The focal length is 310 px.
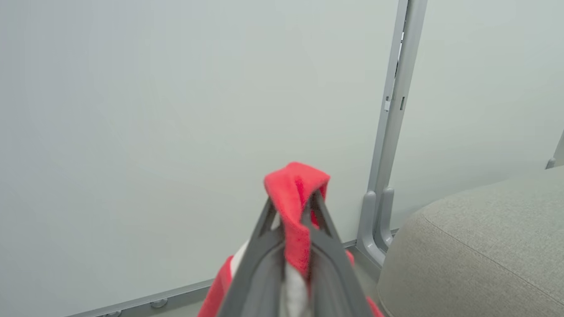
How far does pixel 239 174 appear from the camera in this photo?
0.640m

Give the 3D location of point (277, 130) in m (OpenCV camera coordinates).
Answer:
(-0.009, -0.058, 0.645)

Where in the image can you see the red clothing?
(294,188)

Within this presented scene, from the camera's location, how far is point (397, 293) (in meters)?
0.568

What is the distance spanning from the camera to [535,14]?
880 mm

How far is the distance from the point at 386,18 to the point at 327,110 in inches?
9.31

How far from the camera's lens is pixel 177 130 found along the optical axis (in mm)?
554

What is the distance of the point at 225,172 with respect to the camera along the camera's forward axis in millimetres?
624

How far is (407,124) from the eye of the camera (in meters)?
0.811

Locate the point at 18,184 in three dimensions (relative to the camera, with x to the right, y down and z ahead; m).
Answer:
(-0.418, 0.041, 0.470)

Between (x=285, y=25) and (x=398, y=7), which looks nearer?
(x=285, y=25)

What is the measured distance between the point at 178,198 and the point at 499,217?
585 millimetres

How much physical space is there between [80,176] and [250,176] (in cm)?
30.9

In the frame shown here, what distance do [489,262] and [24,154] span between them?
28.65 inches

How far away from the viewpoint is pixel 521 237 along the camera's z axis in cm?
45.2

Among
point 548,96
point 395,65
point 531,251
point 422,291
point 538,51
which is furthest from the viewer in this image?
point 548,96

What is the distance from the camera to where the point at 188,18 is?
0.499 meters

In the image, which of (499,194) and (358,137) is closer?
(499,194)
